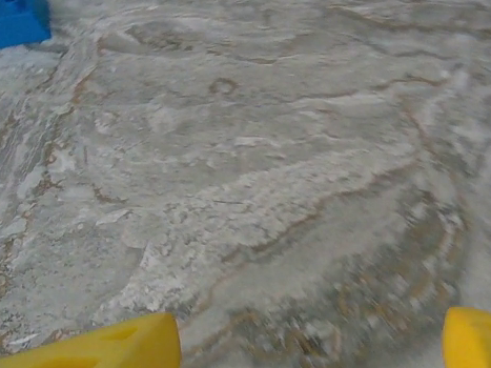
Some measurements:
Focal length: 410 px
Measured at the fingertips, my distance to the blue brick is 23.3 centimetres.
